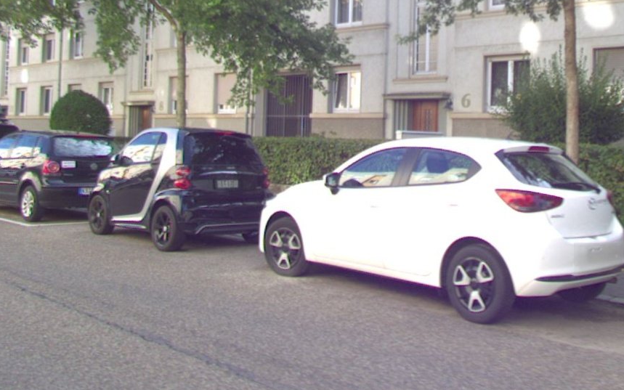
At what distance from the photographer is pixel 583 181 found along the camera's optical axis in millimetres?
5808

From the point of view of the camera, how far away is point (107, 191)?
406 inches

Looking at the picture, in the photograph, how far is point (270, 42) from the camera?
58.9 ft

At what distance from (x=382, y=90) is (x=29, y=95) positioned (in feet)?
94.1

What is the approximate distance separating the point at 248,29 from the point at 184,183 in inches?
447

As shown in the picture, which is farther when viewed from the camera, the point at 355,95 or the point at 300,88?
the point at 300,88

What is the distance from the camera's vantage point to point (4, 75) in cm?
4945

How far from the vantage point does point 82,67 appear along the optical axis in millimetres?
40250

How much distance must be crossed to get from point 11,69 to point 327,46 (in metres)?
34.8

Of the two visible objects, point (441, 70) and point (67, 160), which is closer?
point (67, 160)

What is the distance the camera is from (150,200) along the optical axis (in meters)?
9.67

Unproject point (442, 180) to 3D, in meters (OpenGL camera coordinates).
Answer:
(1.16, 0.12, -6.36)

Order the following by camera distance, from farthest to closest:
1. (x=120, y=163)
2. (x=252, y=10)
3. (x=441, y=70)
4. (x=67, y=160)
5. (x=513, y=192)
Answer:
1. (x=441, y=70)
2. (x=252, y=10)
3. (x=67, y=160)
4. (x=120, y=163)
5. (x=513, y=192)

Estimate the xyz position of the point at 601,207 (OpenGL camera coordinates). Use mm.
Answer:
(2347, -108, -5718)

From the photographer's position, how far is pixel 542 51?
1956cm

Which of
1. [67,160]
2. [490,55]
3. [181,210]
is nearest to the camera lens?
[181,210]

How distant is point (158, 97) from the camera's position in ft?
114

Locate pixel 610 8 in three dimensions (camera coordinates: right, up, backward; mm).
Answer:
(7848, 4739, -17968)

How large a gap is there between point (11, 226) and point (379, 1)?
15.9 m

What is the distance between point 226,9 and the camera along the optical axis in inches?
710

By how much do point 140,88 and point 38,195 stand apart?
84.1ft

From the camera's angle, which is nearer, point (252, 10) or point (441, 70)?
point (252, 10)

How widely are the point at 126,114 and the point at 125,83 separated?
1.47 meters
